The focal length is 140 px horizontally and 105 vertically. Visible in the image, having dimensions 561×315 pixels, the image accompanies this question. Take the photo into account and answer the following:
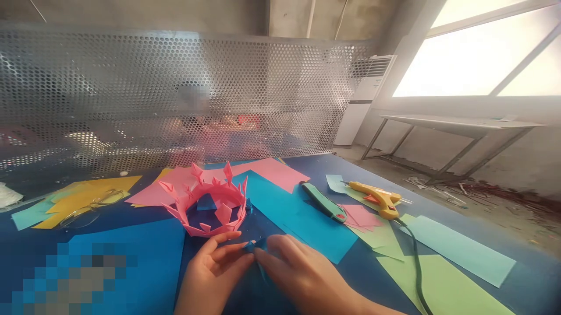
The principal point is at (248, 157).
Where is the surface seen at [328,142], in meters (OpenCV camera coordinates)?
(0.352, -0.088, 0.609)

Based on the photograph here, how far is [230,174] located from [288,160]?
13.45 inches

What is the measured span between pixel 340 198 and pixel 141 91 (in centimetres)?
241.7

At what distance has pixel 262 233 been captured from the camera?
0.884ft

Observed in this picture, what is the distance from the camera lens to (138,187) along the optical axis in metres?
0.427

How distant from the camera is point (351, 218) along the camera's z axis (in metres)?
0.295

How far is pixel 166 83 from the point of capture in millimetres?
1556

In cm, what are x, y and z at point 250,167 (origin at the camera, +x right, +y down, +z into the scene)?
(0.6, 4.8, 49.4)

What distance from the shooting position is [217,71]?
129.6cm

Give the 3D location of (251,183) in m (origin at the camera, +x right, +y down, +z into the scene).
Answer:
(0.007, 0.106, 0.424)

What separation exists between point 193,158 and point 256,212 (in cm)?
38.5

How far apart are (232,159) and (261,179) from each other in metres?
0.190

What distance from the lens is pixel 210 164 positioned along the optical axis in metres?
0.548

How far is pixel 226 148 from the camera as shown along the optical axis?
0.626 meters

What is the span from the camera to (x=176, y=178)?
480 millimetres

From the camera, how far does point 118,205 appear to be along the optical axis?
35.9 centimetres
